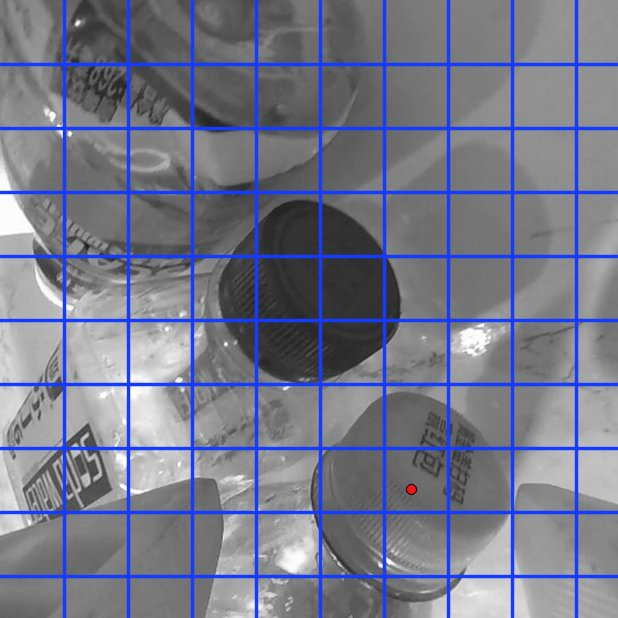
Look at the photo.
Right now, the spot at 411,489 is 1.5 cm from the gripper tips.
